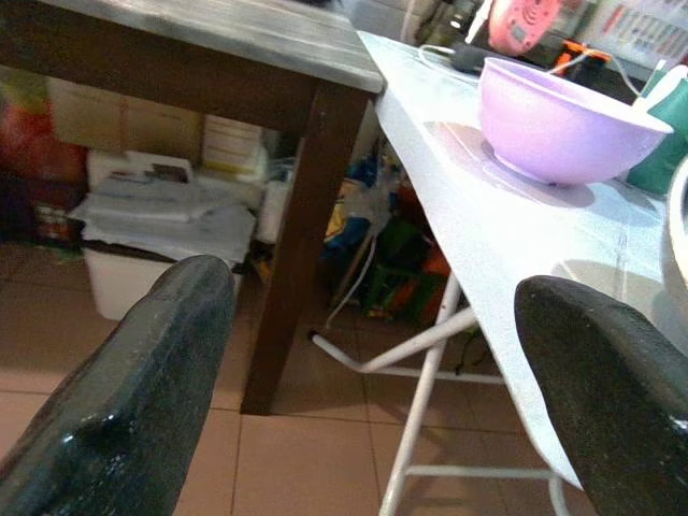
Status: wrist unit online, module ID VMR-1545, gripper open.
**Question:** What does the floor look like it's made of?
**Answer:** Tiles

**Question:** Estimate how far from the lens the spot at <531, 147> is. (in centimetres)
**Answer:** about 31.5 cm

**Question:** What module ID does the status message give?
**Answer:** VMR-1545

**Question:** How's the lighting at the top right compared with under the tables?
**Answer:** Bright top right, dim under the tables

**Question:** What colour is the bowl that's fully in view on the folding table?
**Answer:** The bowl is light purple.

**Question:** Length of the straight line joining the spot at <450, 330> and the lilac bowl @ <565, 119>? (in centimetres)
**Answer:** about 41.4 cm

